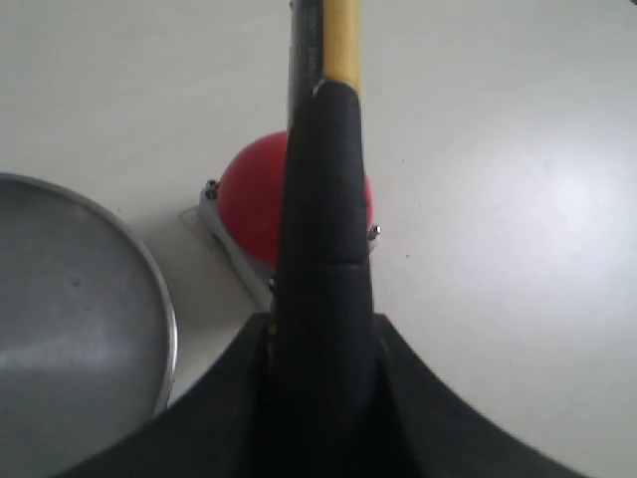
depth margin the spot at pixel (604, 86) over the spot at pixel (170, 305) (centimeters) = 27.3
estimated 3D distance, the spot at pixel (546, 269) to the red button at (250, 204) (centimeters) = 23.8
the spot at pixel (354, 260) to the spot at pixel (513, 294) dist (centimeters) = 28.9
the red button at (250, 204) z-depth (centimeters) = 25.6
